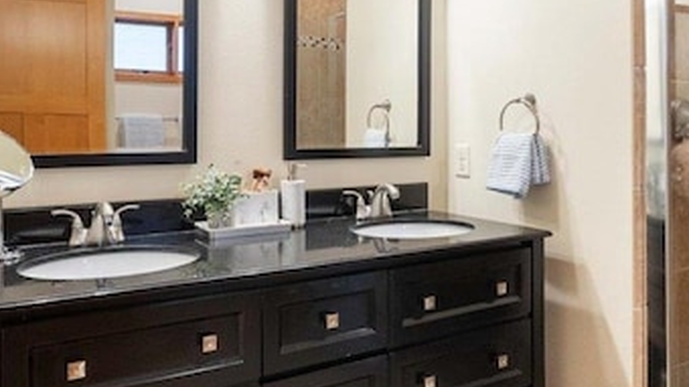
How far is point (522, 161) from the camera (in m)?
1.978
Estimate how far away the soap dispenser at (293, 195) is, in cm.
199.5
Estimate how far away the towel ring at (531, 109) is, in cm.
205.9
